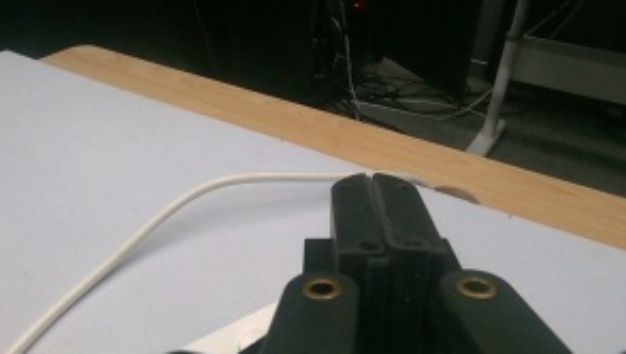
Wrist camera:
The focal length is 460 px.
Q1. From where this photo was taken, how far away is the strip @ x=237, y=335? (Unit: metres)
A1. 0.214

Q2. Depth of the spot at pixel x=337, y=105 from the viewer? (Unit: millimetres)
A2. 1928

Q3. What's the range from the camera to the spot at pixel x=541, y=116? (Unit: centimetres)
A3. 183.3

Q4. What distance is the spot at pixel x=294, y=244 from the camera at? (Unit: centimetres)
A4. 30.7

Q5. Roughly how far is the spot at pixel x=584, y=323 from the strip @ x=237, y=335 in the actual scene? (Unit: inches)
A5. 7.7

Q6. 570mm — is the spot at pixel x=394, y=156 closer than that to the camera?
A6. Yes

